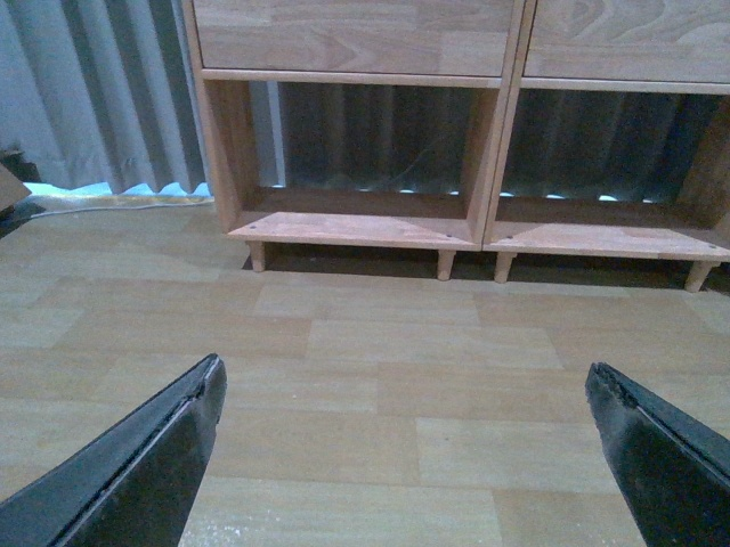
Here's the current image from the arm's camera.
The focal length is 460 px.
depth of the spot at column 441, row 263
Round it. 108 centimetres from the camera.
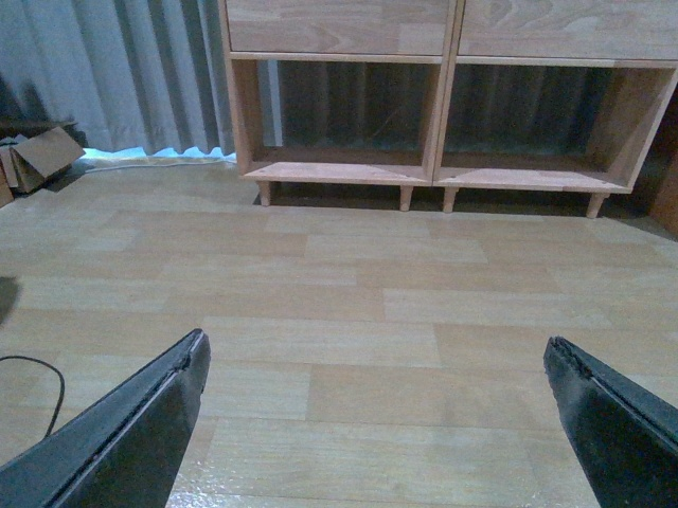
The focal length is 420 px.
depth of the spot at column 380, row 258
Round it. 111 centimetres from the camera.
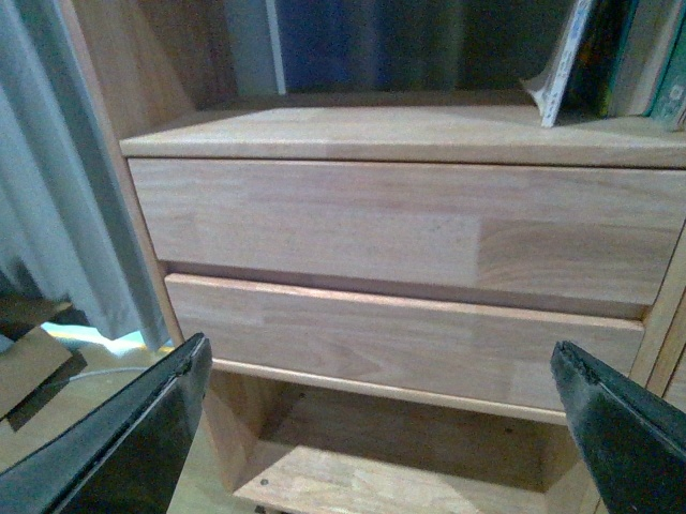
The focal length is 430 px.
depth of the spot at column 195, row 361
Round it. 9 centimetres from the camera.
